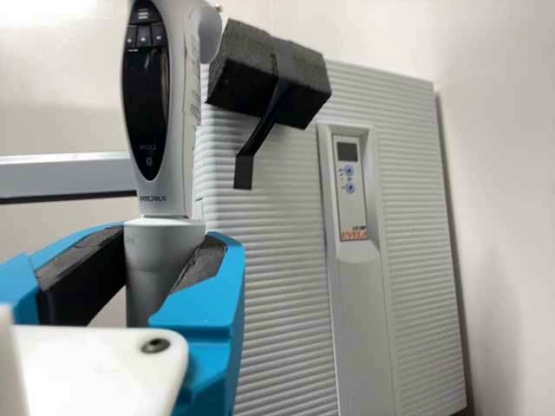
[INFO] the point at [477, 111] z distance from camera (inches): 18.0
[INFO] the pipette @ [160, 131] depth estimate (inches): 4.7
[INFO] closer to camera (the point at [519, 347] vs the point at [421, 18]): point at [519, 347]
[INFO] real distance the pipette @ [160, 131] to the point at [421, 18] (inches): 21.7
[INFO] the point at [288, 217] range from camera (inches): 14.8
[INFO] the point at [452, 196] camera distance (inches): 19.2
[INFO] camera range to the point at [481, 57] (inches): 17.9
